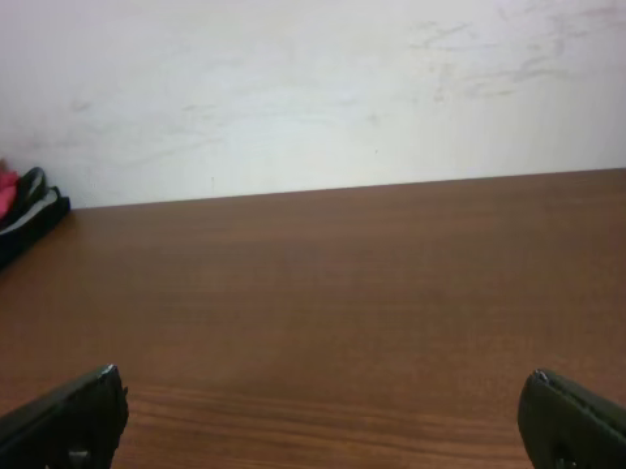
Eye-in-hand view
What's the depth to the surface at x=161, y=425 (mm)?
about 314 mm
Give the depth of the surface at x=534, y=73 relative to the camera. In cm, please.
about 50.6 cm
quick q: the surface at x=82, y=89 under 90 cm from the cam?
yes
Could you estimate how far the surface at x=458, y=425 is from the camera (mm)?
about 271 mm
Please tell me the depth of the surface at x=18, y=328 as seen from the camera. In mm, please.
about 461 mm
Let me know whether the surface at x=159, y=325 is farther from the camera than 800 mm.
no
